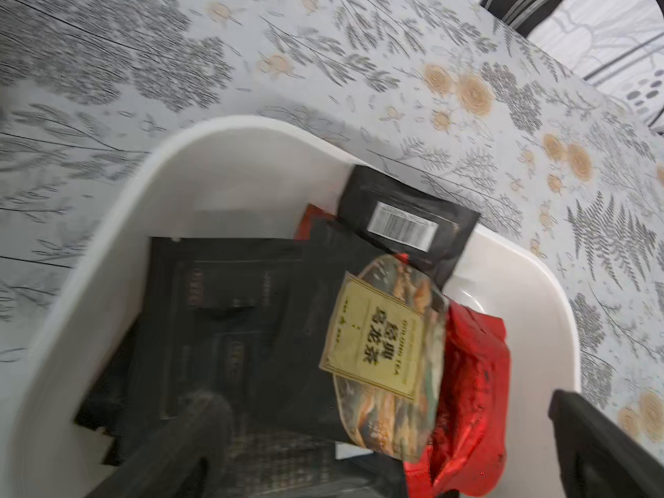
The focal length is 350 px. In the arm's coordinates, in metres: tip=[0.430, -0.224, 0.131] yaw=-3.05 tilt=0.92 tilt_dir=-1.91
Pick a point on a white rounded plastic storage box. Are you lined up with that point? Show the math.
White rounded plastic storage box: at (232, 177)
Where the gripper would land if lowered straight down: (314, 387)
Gap right in the image ≈ -0.040 m
Gap up in the image ≈ 0.091 m
Image right, in the arm's axes = (cos(yaw), sin(yaw)) = (cos(-3.05), sin(-3.05)) = (-0.996, -0.091)
Image up, in the arm's axes = (-sin(yaw), cos(yaw)) = (0.091, -0.996)
Move = gap right × image right + gap up × image up = -0.040 × (-0.996, -0.091) + 0.091 × (0.091, -0.996) = (0.048, -0.087) m
Target = tip + move = (0.430, -0.224) + (0.048, -0.087) = (0.478, -0.311) m
Length of the move = √(0.048² + (-0.087)²) = 0.099 m
Lined up (within 0.02 m)? 0.099 ≥ 0.02, so no
